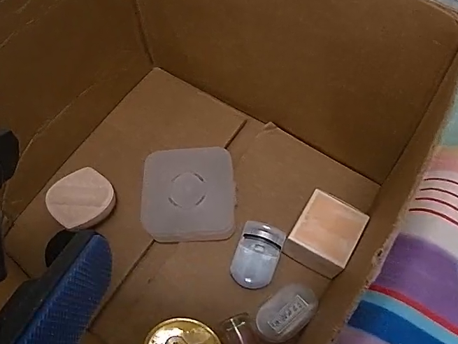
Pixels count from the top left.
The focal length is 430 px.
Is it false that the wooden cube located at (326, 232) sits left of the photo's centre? yes
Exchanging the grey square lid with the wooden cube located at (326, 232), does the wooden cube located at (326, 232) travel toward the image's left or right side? left
